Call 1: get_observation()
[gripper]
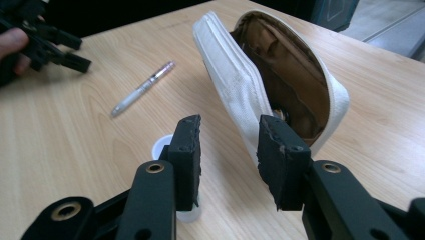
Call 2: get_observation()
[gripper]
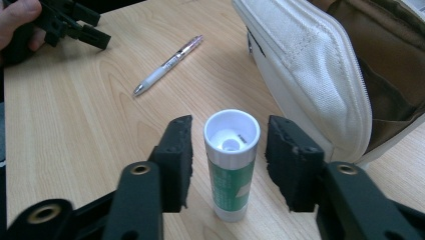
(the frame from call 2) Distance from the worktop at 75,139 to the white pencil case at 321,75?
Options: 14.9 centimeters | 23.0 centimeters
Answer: 23.0 centimeters
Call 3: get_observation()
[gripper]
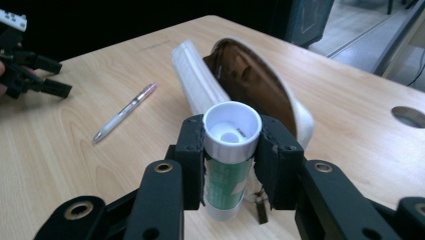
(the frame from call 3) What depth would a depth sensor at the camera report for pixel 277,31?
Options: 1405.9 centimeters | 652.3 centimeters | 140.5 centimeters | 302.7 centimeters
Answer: 140.5 centimeters
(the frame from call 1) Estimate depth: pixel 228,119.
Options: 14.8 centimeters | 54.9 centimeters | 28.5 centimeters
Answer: 28.5 centimeters
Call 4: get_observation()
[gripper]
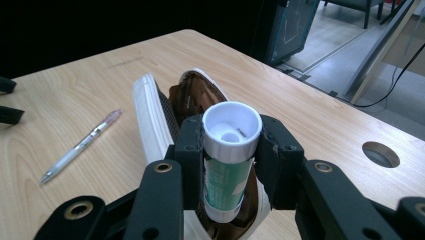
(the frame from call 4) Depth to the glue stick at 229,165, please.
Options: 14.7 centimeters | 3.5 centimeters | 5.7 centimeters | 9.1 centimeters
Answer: 9.1 centimeters
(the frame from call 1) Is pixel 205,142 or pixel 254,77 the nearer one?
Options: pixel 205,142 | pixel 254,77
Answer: pixel 254,77
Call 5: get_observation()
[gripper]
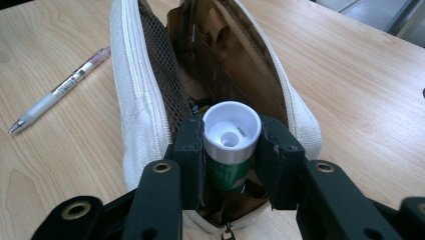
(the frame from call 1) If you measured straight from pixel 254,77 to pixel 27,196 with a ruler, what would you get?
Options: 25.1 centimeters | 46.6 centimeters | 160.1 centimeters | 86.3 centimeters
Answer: 25.1 centimeters
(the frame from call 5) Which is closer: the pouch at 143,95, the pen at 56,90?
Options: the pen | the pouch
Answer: the pouch
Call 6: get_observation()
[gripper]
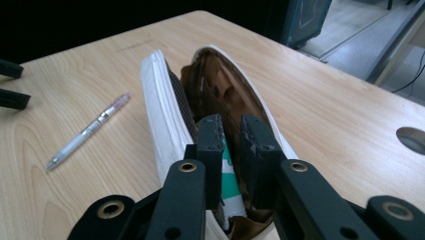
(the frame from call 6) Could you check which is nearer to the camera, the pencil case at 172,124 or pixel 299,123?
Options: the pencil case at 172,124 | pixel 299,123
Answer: the pencil case at 172,124
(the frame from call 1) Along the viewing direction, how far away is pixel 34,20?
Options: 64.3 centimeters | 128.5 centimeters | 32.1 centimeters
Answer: 32.1 centimeters
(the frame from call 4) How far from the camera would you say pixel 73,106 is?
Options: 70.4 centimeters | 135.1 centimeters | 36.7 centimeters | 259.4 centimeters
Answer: 36.7 centimeters
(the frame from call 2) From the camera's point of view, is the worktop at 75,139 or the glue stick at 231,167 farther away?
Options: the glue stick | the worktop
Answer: the worktop
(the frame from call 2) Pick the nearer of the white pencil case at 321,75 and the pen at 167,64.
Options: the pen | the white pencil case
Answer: the white pencil case
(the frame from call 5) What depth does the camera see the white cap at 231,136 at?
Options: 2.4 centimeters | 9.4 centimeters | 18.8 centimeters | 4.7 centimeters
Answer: 9.4 centimeters
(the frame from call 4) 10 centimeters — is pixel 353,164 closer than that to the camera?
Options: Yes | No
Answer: No
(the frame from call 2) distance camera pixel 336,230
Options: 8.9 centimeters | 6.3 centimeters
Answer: 6.3 centimeters
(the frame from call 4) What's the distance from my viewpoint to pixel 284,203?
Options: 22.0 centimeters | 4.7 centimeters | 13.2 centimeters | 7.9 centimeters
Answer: 7.9 centimeters
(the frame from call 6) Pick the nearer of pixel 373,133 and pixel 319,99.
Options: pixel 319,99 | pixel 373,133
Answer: pixel 373,133
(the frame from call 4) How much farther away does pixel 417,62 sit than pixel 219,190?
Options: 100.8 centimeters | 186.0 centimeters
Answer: 100.8 centimeters
